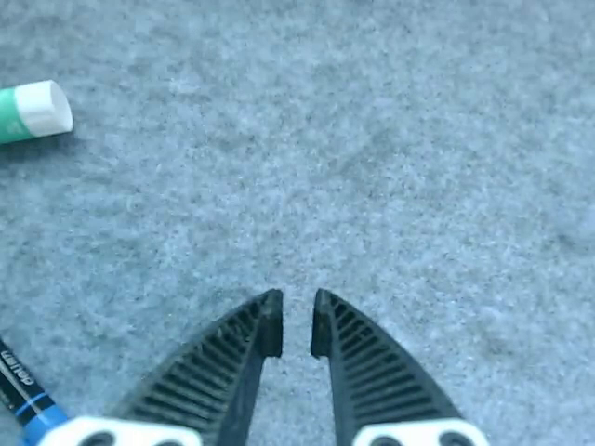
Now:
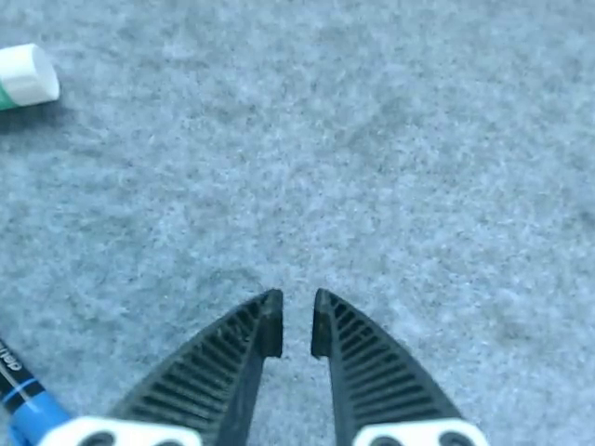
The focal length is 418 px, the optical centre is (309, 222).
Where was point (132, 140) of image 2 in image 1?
[140, 168]
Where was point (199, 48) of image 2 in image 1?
[203, 83]
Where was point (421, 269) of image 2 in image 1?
[410, 288]
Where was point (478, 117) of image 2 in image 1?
[461, 146]
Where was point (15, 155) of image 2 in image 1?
[30, 182]
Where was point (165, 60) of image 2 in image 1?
[171, 94]
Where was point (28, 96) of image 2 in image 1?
[44, 128]
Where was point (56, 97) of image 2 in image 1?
[70, 128]
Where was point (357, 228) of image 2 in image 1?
[349, 249]
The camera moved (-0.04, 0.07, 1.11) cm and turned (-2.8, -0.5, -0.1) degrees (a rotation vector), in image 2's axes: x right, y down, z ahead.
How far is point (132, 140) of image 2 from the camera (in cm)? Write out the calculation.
Match in image 1: (140, 168)
Lens distortion: small
With the camera's turn undone = (140, 168) rotated by (2.8, 0.5, 0.1) degrees = (143, 147)
Shift in x = 143 - 132 = 11 px
Pixels from centre = 143 - 309 = -166 px
Depth = (focal length * move right - pixels from centre * move ahead) / shift = (418 * (-0.04) - (-166) * 1.11) / 11 = (-16.72 - (-184.26)) / 11 = 167.54 / 11 = 15.2 cm
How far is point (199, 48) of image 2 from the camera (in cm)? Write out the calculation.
Match in image 1: (203, 83)
Lens distortion: small
With the camera's turn undone = (203, 83) rotated by (2.8, 0.5, 0.1) degrees = (205, 60)
Shift in y = 60 - 48 = 12 px
Pixels from centre = 60 - 222 = -162 px
Depth = (focal length * move down - pixels from centre * move ahead) / shift = (418 * 0.07 - (-162) * 1.11) / 12 = (29.26 - (-179.82)) / 12 = 209.08 / 12 = 17.4 cm
